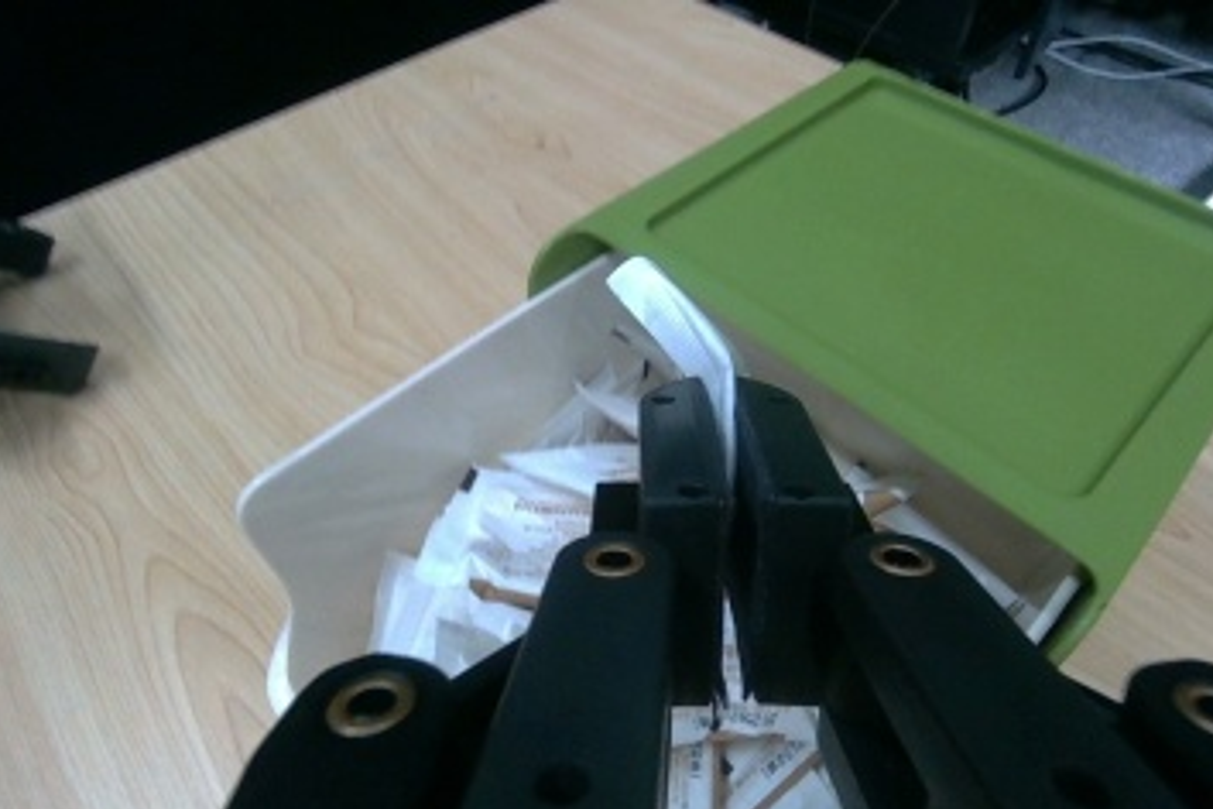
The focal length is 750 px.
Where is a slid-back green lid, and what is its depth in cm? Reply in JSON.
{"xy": [1033, 306], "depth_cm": 17.4}
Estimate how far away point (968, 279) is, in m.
0.18
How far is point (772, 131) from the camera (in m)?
0.21
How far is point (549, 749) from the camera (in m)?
0.05
